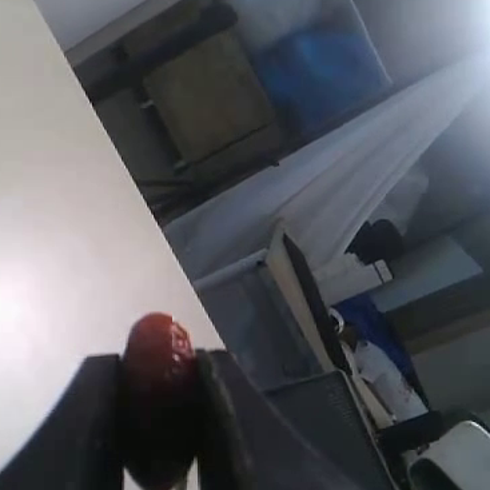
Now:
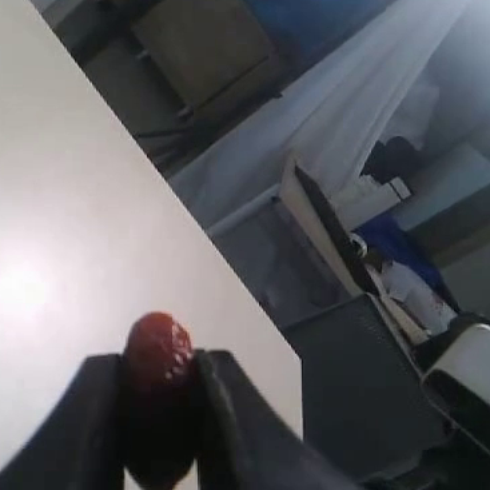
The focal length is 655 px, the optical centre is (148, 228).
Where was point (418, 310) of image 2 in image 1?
[387, 394]
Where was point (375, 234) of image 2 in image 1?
[353, 312]
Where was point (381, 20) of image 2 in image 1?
[382, 108]
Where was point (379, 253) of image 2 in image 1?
[355, 331]
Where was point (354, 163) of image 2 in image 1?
[341, 240]
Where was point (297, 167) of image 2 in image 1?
[285, 235]
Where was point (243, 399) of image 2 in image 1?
on the gripper
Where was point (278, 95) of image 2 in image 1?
[275, 164]
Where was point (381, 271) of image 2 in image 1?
[354, 350]
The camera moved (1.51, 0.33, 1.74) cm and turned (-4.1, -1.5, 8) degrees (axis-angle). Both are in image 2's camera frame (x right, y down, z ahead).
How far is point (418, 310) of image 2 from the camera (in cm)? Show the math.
Match in image 1: (387, 394)
Lens distortion: small
With the camera's turn undone = (387, 394) rotated by (4.1, 1.5, -8) degrees = (421, 311)
Parallax in x = 421 − 418 = 3 px, too small to triangulate
Estimated depth ≈ 186.3 cm
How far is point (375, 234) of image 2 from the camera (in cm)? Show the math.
Match in image 1: (353, 312)
Lens distortion: small
With the camera's turn undone = (353, 312) rotated by (4.1, 1.5, -8) degrees = (377, 235)
Parallax in x = 377 − 375 = 2 px, too small to triangulate
Estimated depth ≈ 203.9 cm
